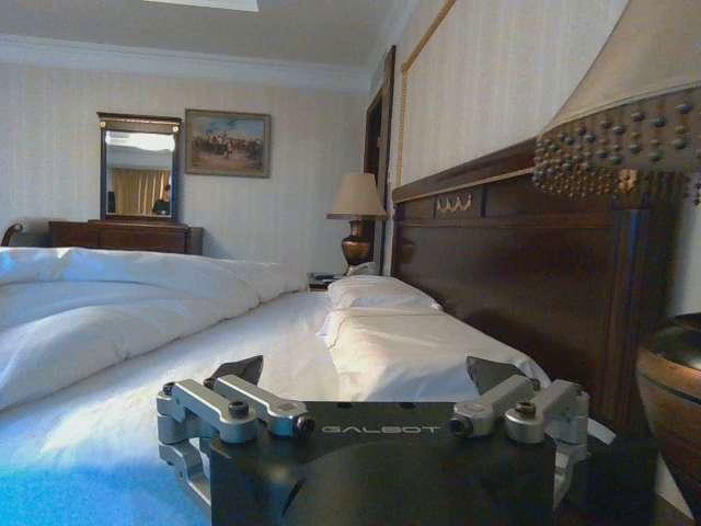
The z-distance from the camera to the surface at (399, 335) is 1.04 m.
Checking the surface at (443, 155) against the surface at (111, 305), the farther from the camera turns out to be the surface at (443, 155).
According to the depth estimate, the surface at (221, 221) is 4.09 m from the camera.
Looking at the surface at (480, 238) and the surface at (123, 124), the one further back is the surface at (123, 124).
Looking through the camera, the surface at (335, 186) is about 4.17 m away.
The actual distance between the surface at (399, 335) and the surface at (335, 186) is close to 3.27 m.
